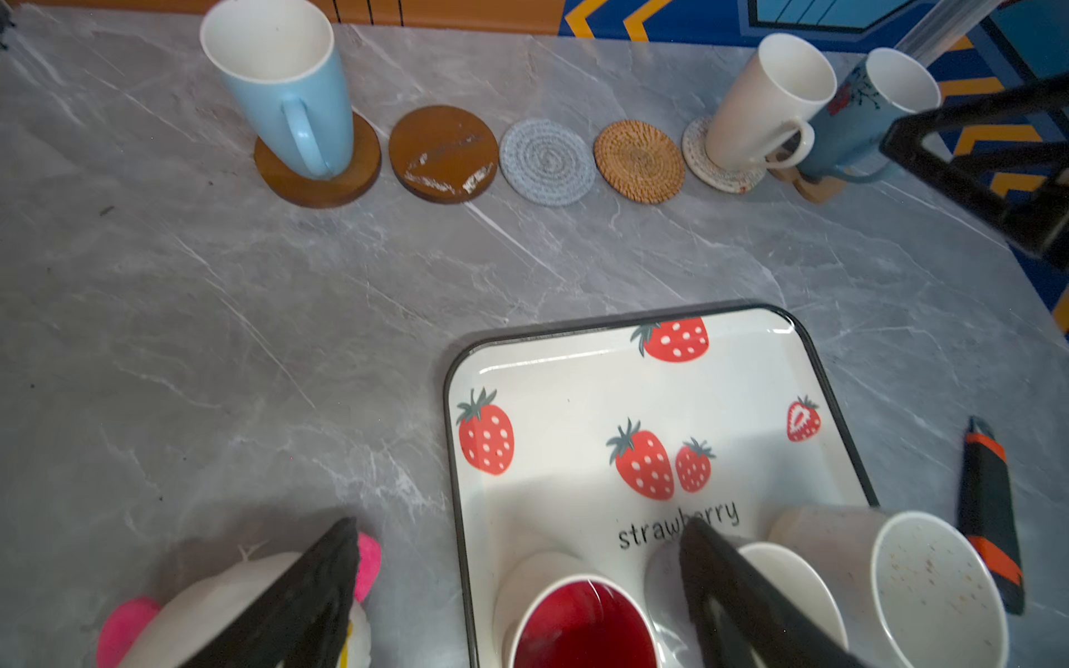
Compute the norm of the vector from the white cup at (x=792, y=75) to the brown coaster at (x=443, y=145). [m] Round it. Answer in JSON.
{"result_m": 0.37}

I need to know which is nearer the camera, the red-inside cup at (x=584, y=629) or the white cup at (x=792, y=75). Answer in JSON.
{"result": "red-inside cup"}

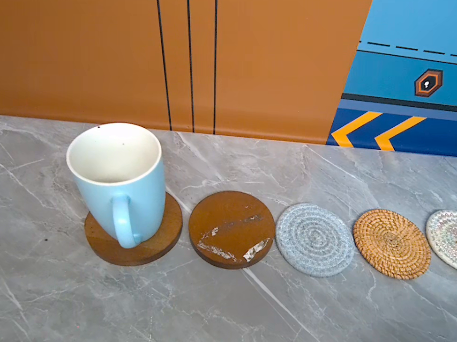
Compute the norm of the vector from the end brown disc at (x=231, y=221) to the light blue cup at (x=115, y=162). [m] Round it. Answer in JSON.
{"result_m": 0.14}

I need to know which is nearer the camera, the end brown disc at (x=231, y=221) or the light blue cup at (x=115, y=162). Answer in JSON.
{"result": "light blue cup"}

